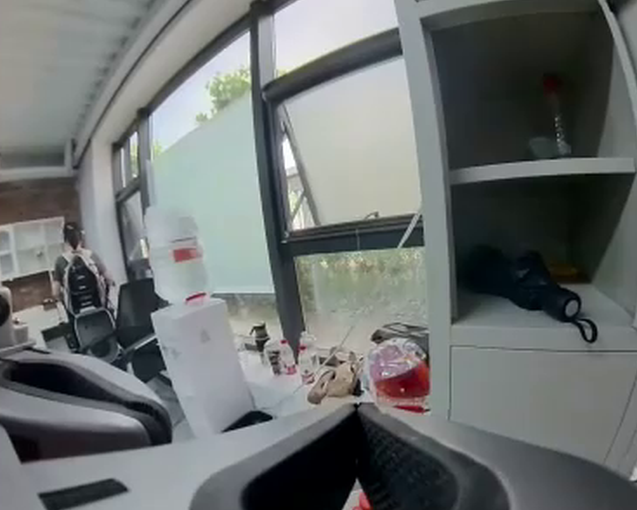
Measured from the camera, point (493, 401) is 278 millimeters away.
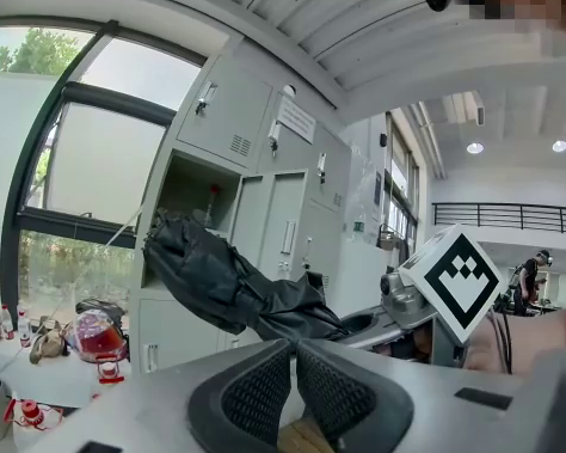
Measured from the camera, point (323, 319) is 148 millimeters away.
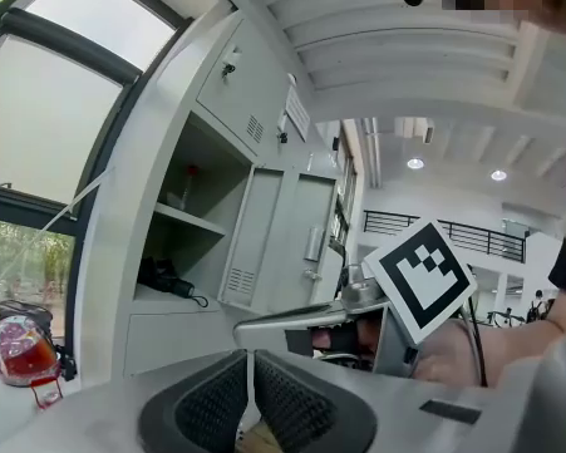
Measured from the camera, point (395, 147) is 5412 millimeters away.
